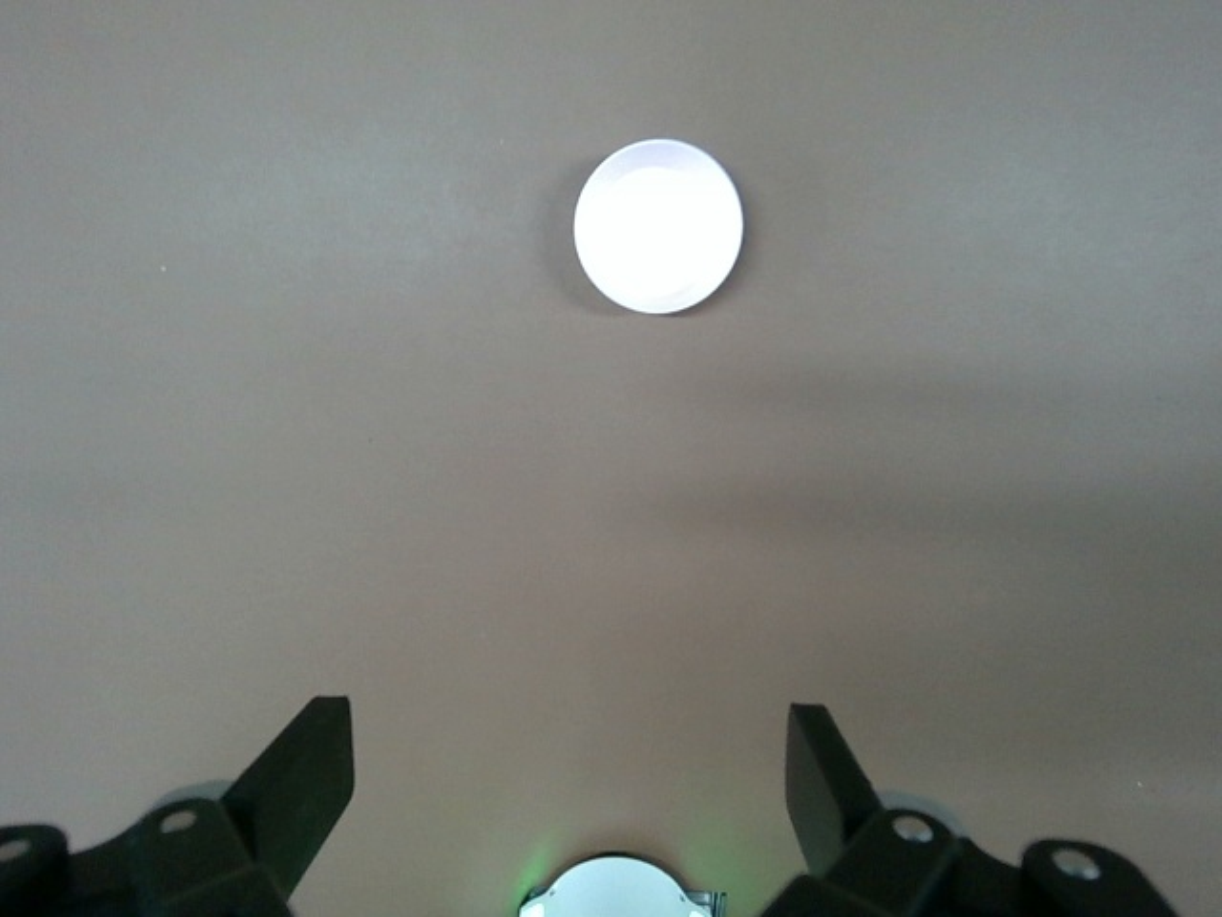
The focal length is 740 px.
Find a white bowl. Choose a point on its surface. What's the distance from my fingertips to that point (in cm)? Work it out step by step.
Where the fingertips would meet: at (570, 746), depth ≈ 16.4 cm
White bowl: at (659, 211), depth ≈ 56.1 cm
Ahead = object depth - fingertip depth = 56.1 - 16.4 = 39.7 cm
Right of the fingertips ≈ 4.3 cm
Down from the fingertips ≈ -25.6 cm
Distance = sqrt(ahead^2 + right^2 + down^2) = sqrt(39.7^2 + 4.3^2 + (-25.6)^2) = 47.4 cm
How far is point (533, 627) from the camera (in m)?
0.645
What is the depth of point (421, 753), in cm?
67.5
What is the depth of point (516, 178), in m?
0.561
